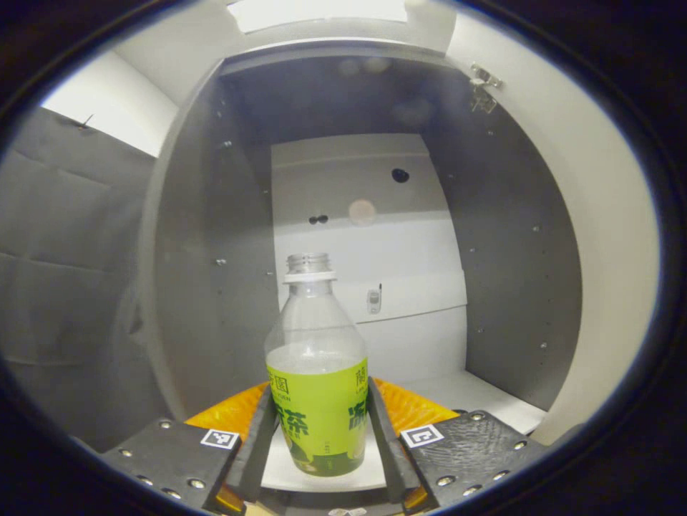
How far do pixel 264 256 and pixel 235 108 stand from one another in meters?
0.289

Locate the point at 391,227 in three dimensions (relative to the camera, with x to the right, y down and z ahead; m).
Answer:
(0.098, -0.069, 0.452)

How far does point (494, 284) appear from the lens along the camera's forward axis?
1.076 feet

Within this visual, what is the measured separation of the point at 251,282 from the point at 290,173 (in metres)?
0.313

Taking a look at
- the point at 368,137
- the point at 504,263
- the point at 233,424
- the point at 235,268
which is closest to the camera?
the point at 233,424

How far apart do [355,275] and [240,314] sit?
24.2 cm

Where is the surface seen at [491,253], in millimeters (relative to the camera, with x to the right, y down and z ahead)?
(252, -10, 331)

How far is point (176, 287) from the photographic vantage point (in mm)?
131

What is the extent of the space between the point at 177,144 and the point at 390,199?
40.9cm

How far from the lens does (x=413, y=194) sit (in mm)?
468

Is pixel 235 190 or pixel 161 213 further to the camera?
pixel 235 190

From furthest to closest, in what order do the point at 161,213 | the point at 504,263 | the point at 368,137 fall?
1. the point at 368,137
2. the point at 504,263
3. the point at 161,213

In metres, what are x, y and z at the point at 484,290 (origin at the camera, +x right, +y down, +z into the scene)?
(0.260, 0.065, 0.360)

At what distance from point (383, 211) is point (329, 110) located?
0.872 ft

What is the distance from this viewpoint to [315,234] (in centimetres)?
44.6

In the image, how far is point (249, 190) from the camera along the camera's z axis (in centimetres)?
32.1

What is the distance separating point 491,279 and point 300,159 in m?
0.484

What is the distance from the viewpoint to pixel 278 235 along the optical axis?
1.454 feet

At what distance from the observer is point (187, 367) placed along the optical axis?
0.120m

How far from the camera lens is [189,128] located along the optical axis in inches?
5.74

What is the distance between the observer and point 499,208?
0.943 feet

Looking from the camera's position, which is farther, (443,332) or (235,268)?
(443,332)
